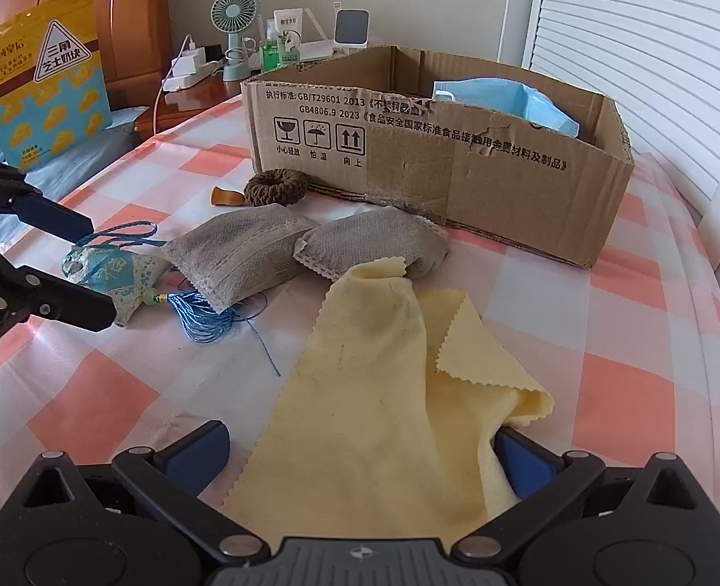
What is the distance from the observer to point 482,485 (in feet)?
0.364

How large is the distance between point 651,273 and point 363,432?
0.734 ft

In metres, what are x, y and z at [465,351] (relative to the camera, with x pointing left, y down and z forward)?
(-0.041, 0.023, 0.154)

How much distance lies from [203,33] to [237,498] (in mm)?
1096

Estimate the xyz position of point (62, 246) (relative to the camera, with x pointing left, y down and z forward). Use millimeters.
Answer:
(227, -42, 248)

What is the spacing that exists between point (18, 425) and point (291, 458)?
14.3cm

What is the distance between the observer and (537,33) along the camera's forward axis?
75.6cm

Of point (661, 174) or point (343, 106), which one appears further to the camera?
point (661, 174)

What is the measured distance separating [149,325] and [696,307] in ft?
1.104

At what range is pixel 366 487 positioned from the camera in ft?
0.429

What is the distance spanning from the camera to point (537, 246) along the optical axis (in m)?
0.227

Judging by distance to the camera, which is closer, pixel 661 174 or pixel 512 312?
pixel 512 312

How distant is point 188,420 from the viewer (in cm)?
14.8

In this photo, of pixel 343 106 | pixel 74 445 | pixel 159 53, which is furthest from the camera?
pixel 159 53

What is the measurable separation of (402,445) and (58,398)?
164 mm

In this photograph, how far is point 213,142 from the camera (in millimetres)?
358

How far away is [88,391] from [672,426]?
0.916 ft

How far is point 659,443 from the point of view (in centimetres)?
13.6

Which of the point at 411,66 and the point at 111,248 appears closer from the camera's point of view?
the point at 111,248

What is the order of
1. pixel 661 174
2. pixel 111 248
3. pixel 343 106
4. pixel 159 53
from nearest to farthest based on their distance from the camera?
pixel 111 248, pixel 343 106, pixel 661 174, pixel 159 53

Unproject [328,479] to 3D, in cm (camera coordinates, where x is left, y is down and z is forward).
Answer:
(1.1, 6.6, 13.4)

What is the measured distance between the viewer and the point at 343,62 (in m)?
0.344

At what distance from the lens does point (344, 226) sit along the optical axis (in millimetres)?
215
